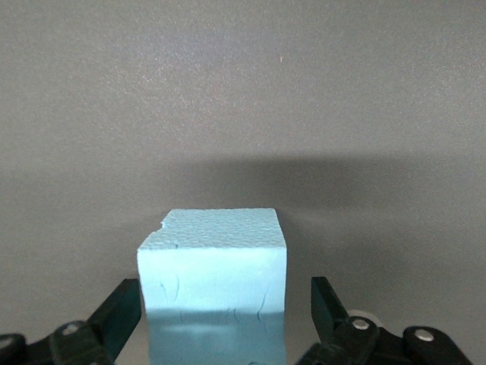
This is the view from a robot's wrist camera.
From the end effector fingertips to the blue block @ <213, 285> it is 61 millimeters.
